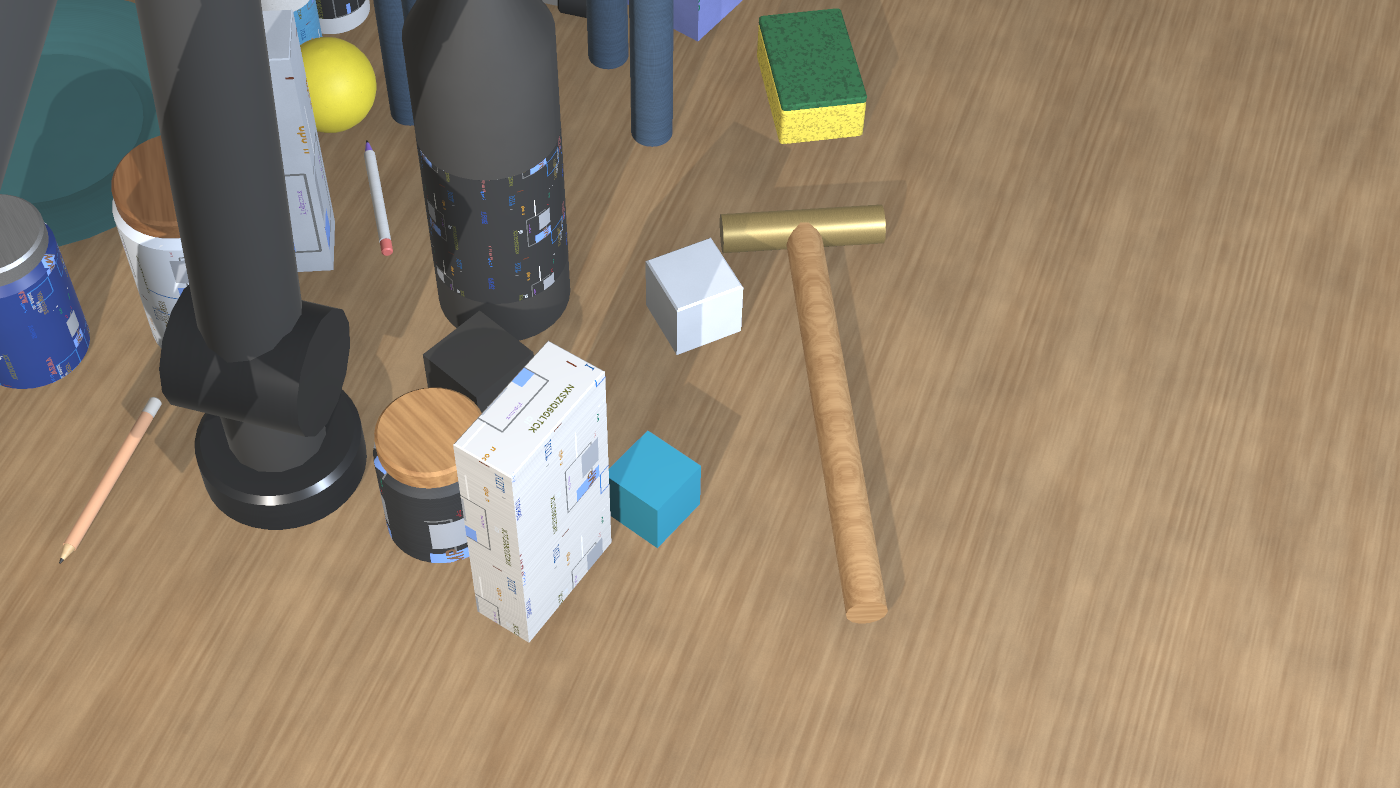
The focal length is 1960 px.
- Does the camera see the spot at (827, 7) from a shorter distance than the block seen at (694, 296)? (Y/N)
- N
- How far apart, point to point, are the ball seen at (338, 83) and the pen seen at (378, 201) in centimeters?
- 9 cm
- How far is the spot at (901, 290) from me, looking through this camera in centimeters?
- 131 cm
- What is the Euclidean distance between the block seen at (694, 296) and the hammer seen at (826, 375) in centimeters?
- 10 cm
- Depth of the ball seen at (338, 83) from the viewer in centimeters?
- 134 cm
